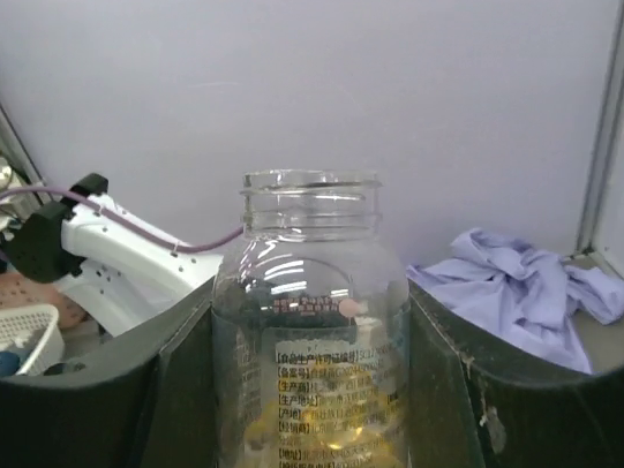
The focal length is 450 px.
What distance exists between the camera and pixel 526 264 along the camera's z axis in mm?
806

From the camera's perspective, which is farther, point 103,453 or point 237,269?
point 237,269

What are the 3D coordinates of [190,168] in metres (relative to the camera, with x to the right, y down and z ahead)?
(-0.212, -0.114, 0.795)

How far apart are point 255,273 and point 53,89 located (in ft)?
2.484

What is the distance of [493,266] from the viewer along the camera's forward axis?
768mm

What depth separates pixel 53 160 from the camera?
0.780 meters

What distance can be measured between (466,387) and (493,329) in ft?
2.364

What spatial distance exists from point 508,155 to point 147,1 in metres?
0.647

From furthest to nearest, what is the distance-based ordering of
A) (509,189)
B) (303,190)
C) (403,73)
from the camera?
1. (509,189)
2. (403,73)
3. (303,190)

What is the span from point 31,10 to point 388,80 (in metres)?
0.535

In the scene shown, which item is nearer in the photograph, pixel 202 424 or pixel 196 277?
pixel 202 424

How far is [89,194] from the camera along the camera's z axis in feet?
1.683

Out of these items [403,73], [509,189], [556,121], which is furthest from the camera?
[509,189]

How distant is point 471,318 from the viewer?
73.9 centimetres

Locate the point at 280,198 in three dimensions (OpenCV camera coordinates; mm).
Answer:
(-7, -8, 104)

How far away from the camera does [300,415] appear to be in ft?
0.322

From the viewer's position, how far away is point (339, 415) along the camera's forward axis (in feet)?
0.324

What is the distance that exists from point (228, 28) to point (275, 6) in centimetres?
7.6

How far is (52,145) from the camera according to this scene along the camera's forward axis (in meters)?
0.764

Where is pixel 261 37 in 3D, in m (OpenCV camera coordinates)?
(-0.076, -0.297, 0.680)

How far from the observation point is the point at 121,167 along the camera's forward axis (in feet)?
2.582

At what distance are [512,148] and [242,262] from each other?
814 millimetres
